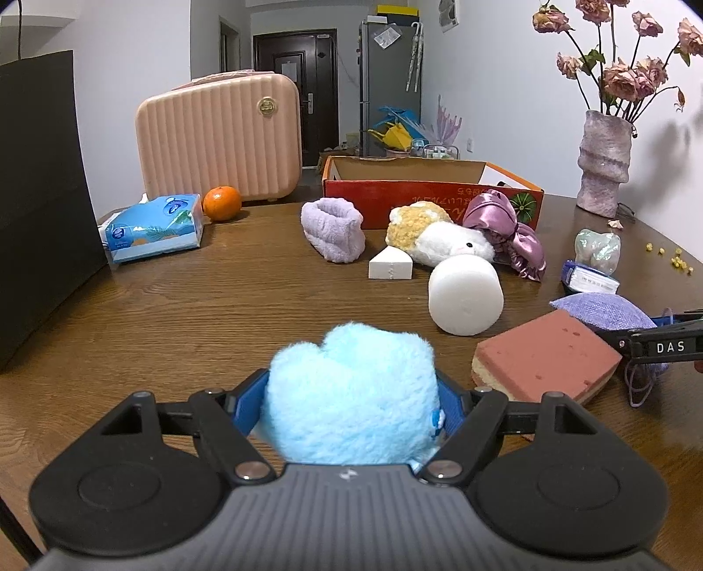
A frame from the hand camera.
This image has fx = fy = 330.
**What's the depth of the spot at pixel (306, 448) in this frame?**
0.109 meters

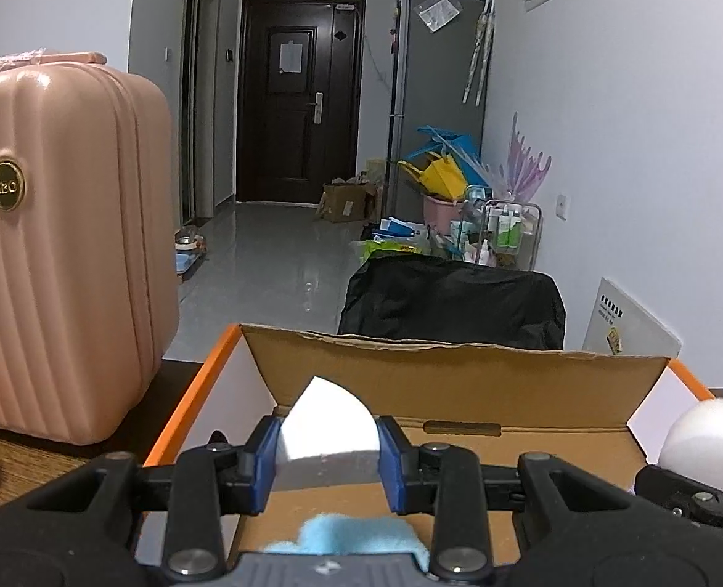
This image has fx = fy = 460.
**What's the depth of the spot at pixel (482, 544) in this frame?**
0.063 meters

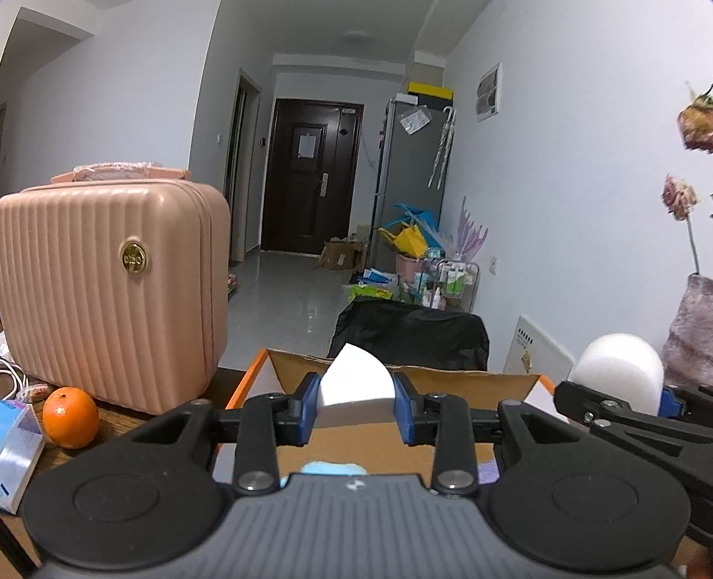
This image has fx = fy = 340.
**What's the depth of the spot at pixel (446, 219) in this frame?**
2.620 meters

